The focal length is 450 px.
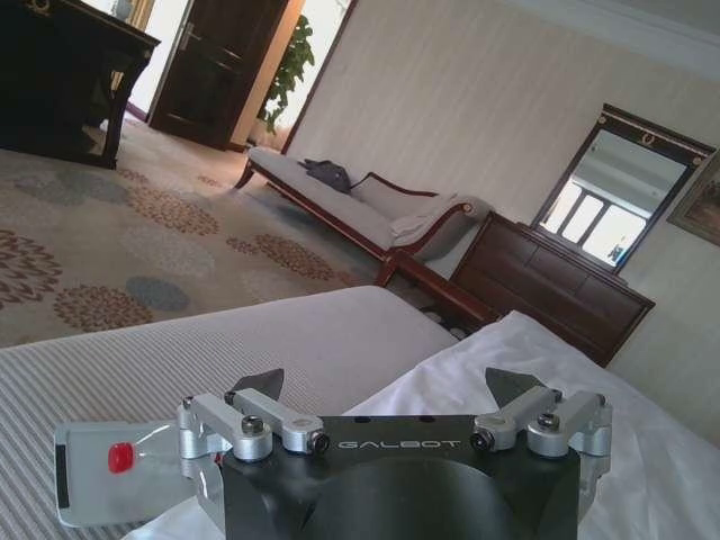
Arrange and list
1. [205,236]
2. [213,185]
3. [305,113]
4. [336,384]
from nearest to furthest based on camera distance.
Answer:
[336,384]
[205,236]
[213,185]
[305,113]

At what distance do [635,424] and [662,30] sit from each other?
10.132ft

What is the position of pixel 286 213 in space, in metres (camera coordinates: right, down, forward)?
(-0.645, -0.529, 3.748)

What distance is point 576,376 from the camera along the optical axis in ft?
4.017

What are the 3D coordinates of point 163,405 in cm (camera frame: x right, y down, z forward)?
(-29.1, 19.0, 64.5)

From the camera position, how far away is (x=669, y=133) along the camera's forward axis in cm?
295.5

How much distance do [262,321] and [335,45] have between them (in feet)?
12.241

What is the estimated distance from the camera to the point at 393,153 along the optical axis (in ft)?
12.618

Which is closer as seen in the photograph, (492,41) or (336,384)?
(336,384)

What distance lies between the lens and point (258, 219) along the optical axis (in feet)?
10.432

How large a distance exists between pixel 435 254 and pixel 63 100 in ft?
8.201

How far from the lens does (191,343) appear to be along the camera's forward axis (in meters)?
0.813

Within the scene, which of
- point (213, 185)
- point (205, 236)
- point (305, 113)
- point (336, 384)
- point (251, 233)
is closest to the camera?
point (336, 384)

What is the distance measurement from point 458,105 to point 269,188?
6.124 feet

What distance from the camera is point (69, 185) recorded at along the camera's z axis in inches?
85.46

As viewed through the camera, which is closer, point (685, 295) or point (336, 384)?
point (336, 384)

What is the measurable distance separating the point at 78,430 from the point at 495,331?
1053 millimetres

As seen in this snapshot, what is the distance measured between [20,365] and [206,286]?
55.34 inches

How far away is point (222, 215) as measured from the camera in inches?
114.43

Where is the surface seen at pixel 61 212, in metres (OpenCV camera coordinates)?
(-1.304, -0.276, 1.904)

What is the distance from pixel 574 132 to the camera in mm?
3248

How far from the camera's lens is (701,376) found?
297.6 cm
